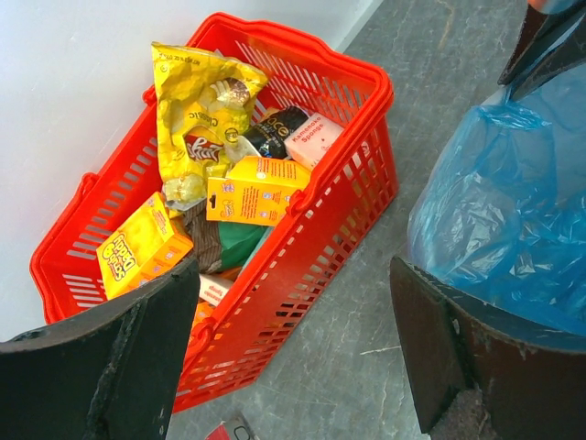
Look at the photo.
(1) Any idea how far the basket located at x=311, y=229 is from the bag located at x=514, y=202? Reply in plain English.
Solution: A straight line from the basket located at x=311, y=229 to the bag located at x=514, y=202 would be 207 mm long.
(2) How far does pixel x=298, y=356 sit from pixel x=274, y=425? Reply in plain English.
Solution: Pixel x=274, y=425 and pixel x=298, y=356 are 104 mm apart.
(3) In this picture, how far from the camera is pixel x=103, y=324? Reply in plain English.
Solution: From the lens, pixel x=103, y=324 is about 80 mm away.
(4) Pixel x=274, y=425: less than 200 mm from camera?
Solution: no
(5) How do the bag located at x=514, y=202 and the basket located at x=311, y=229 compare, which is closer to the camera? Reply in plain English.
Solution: When the bag located at x=514, y=202 and the basket located at x=311, y=229 are compared by distance to the camera, the closer is the bag.
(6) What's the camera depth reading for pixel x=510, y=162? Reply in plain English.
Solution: The depth at pixel x=510, y=162 is 239 mm.
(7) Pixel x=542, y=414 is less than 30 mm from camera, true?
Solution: no
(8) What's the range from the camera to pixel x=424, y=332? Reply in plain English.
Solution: The depth at pixel x=424, y=332 is 110 mm.
